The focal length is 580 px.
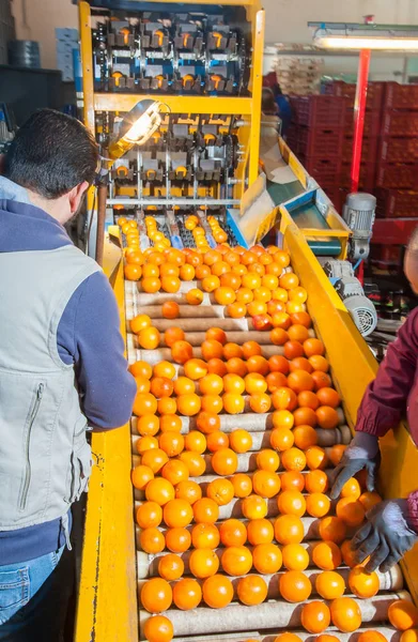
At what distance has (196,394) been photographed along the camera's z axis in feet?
8.85

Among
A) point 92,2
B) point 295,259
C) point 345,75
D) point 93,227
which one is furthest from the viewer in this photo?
point 345,75

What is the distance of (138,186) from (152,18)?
179cm

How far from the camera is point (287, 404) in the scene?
2.61m

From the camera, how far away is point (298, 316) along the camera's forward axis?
3.11m

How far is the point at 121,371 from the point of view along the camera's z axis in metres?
1.71

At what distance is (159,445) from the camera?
7.94ft

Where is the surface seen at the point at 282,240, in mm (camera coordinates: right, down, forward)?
(488, -534, 3871)

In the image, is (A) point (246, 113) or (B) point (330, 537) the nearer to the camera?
(B) point (330, 537)

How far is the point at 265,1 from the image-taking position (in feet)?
46.0

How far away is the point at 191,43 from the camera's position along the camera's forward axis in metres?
5.72

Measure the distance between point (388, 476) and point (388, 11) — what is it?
594 inches

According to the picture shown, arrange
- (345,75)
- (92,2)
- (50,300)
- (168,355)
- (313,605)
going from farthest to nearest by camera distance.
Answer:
1. (345,75)
2. (92,2)
3. (168,355)
4. (313,605)
5. (50,300)

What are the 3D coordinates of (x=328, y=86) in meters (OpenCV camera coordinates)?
(1.98, -3.89, 9.69)

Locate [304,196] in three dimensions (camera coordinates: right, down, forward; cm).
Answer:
(92, -120, 564)

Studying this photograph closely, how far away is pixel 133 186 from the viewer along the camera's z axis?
21.2ft

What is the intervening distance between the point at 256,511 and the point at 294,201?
3872mm

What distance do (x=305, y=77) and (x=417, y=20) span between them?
350 centimetres

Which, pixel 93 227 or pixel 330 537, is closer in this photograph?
pixel 330 537

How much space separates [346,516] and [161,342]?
126 cm

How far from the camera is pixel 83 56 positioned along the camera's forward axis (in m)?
5.37

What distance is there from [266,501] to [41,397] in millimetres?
1104
